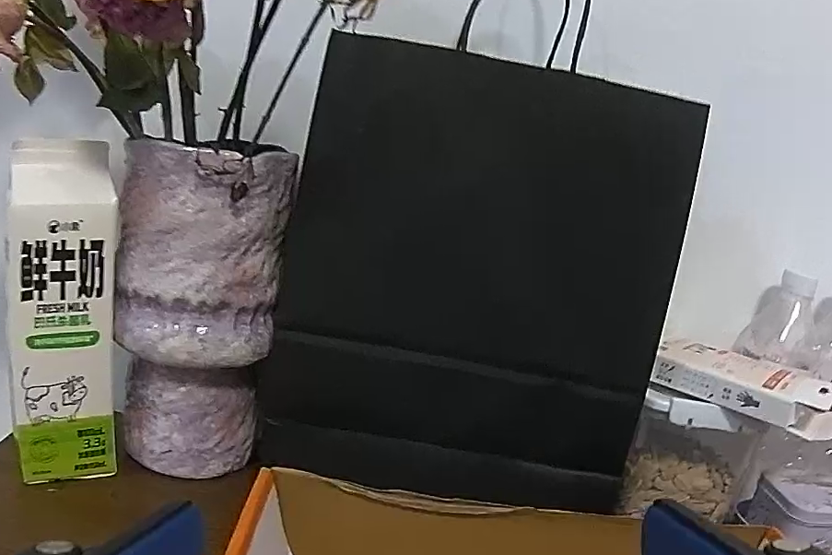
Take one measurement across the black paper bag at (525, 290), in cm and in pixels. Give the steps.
Physical span: about 25.5 cm
Opposite edges: (285, 239), (663, 320)
Apparent span = sqrt((663 - 285)^2 + (320 - 239)^2) = 387 px
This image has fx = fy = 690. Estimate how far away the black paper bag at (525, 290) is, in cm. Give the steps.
Distance = focal length * physical span / apparent span = 690 * 25.5 / 387 = 45.5 cm
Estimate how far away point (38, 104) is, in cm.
51.5
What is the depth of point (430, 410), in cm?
46.4
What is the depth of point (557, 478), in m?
0.473
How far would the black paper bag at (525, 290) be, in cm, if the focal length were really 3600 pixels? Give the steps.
Distance = focal length * physical span / apparent span = 3600 * 25.5 / 387 = 237.2 cm
